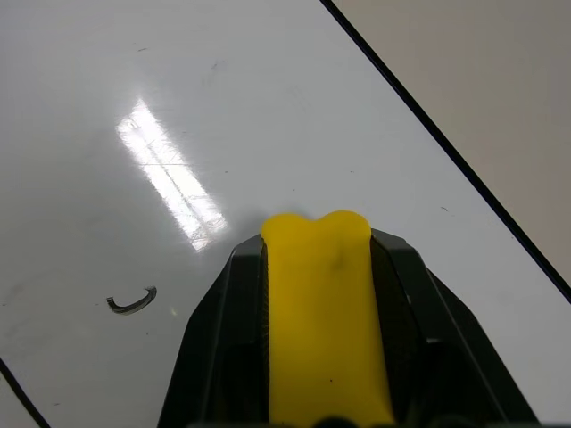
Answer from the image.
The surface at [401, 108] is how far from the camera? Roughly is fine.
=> Approximately 0.13 m
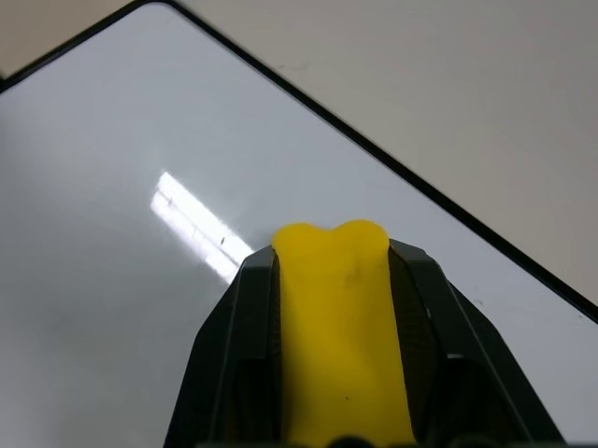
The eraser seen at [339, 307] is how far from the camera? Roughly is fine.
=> Approximately 0.09 m
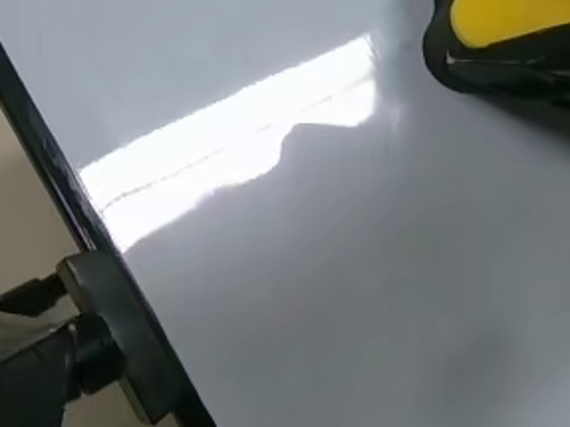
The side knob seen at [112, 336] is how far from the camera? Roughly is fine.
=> Approximately 0.12 m
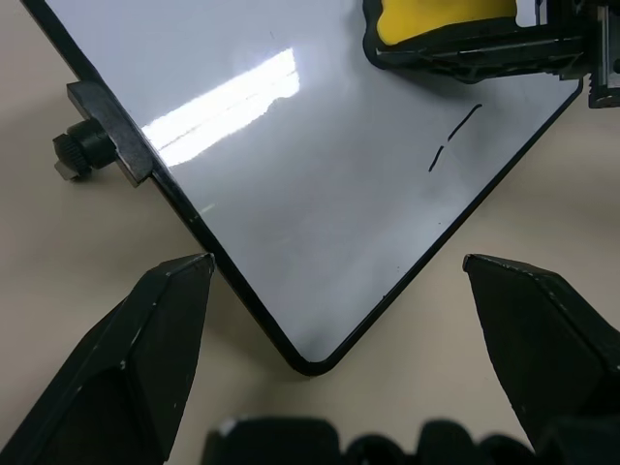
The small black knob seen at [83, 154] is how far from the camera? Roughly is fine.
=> Approximately 0.10 m
